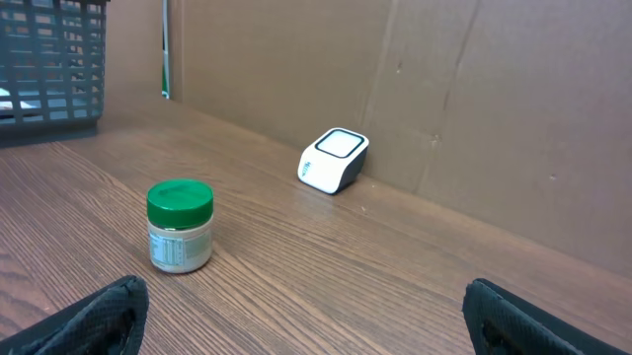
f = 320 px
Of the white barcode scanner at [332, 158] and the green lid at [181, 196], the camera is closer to the green lid.
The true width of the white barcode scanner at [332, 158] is 4.5 inches.
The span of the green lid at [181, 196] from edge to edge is 2.4 inches.
